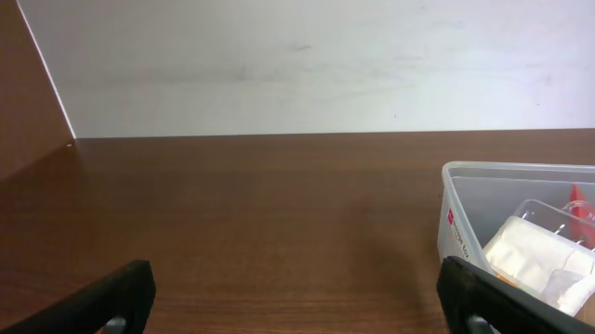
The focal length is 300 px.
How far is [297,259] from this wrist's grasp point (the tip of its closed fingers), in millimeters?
243

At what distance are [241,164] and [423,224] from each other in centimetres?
30.4

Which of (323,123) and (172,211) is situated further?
(323,123)

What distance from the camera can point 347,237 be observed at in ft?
1.161

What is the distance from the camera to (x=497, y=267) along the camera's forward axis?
0.250m

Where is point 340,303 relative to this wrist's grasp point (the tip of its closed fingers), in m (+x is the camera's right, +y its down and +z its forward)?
(0.040, 0.093, 0.184)

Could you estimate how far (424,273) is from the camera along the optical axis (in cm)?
30.5

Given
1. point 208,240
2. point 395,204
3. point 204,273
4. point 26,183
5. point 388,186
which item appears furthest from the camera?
point 26,183

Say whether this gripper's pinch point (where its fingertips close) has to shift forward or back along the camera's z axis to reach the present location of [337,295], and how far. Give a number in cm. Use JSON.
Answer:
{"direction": "forward", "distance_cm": 19.2}

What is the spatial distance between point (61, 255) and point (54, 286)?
0.050 m

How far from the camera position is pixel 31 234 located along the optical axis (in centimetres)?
38.6

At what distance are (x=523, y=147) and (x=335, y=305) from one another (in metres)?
0.471

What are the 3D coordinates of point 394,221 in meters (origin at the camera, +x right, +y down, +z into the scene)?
(0.120, 0.067, 0.377)

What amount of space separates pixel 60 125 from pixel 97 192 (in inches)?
11.05

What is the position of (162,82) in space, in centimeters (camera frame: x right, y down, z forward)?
(-26.8, -16.9, 59.1)

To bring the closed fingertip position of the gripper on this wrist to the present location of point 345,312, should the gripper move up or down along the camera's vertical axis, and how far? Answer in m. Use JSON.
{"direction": "down", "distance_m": 0.097}

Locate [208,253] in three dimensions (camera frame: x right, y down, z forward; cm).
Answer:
(-10.2, 9.8, 34.2)

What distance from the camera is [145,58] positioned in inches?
22.50

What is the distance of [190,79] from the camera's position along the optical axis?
0.585 m

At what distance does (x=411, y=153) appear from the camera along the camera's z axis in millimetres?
530

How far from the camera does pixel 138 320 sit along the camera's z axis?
0.086 m

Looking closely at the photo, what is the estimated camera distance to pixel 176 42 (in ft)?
1.818

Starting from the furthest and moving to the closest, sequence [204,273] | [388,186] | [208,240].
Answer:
[388,186]
[208,240]
[204,273]

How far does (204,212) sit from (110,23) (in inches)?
16.31

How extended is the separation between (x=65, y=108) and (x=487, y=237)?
2.574ft

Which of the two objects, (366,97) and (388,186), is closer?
(388,186)

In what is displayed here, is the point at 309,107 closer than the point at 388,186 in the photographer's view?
No
